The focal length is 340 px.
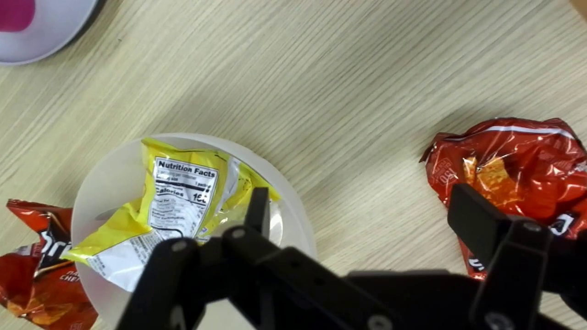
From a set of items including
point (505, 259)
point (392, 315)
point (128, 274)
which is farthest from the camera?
point (128, 274)

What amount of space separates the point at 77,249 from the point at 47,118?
0.178 meters

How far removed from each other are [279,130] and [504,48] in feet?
0.607

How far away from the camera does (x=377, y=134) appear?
11.11 inches

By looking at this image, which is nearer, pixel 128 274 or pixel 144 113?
pixel 128 274

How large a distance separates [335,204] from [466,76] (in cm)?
14.8

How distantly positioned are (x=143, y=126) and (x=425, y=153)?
10.40 inches

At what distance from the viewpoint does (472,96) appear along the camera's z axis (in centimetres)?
26.1

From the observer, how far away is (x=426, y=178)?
0.282 m

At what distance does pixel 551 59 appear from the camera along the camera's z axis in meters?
0.245

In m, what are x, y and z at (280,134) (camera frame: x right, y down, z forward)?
(-0.013, -0.027, 0.301)

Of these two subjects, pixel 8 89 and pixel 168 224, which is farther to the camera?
pixel 8 89

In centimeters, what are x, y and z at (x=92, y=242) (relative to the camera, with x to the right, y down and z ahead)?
(-15.8, 6.0, 26.2)

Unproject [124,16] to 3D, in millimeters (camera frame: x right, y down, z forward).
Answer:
(-159, -138, 312)

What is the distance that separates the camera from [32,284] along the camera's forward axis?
29.9 centimetres

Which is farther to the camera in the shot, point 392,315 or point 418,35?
point 418,35

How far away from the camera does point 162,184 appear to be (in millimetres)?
258

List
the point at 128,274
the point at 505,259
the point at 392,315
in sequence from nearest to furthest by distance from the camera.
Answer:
the point at 392,315 → the point at 505,259 → the point at 128,274

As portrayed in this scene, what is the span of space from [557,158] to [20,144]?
502 millimetres

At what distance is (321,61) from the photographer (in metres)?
0.279

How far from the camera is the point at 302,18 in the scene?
0.275m

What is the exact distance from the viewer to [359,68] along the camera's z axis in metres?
0.273

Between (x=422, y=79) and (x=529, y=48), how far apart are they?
2.98 inches
